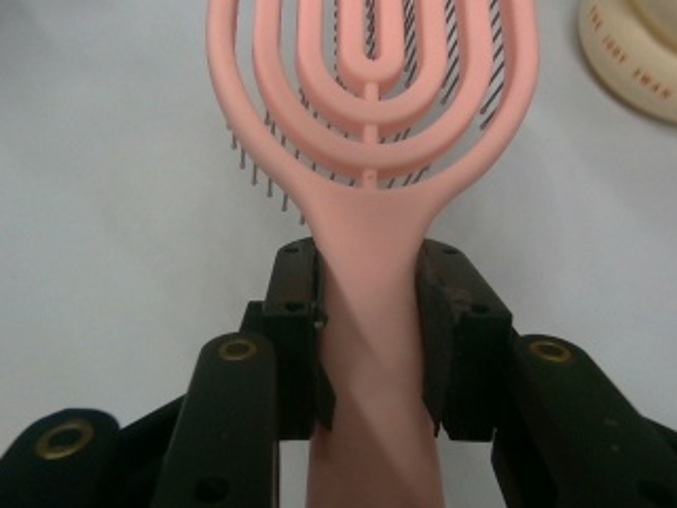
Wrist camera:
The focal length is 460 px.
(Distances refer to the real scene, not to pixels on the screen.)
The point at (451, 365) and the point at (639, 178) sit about 18.9 centimeters from each other.
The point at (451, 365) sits 6.5 centimeters from the camera.
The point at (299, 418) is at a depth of 6.9 centimeters.
